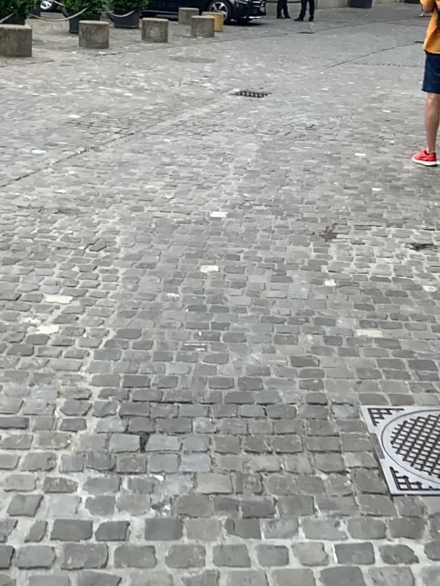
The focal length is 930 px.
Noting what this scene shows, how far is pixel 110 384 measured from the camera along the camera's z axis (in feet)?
10.5

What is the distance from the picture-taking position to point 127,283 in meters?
4.12

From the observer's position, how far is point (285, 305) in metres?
3.95

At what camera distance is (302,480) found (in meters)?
2.68

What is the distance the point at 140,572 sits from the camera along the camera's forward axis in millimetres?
2273

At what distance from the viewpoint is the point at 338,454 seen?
281 centimetres

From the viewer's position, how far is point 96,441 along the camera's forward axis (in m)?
2.84

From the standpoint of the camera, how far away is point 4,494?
256 centimetres
